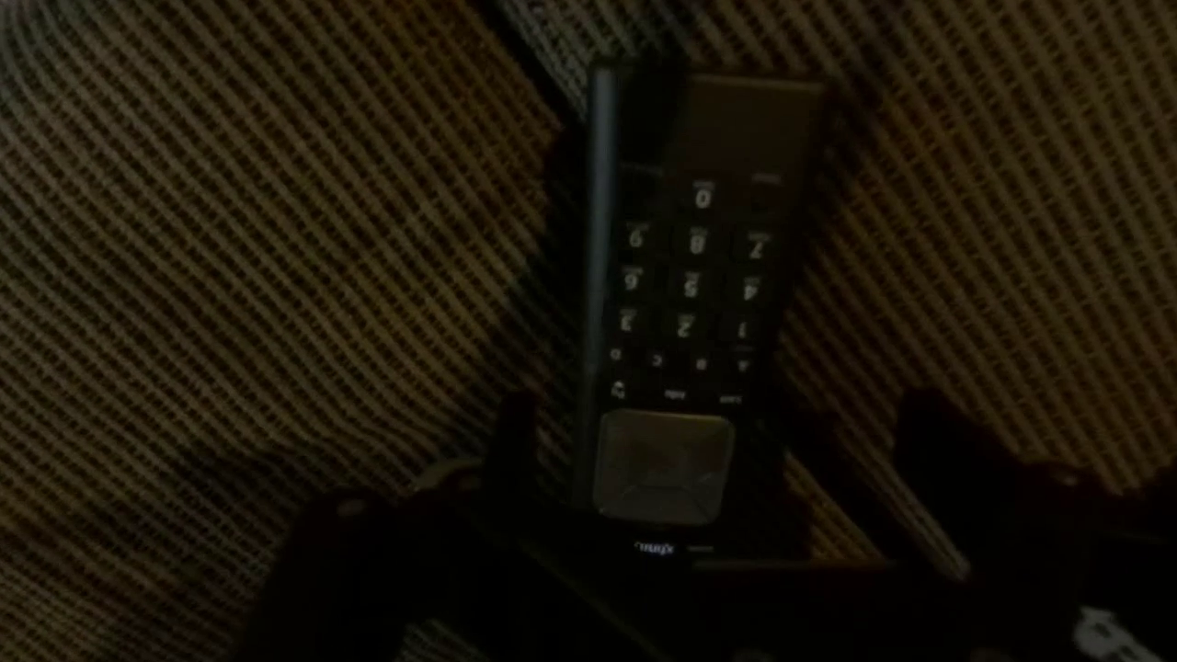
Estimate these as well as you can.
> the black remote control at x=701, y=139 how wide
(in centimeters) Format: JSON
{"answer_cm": 4.5}
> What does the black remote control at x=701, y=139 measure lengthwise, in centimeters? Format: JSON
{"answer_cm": 10.9}
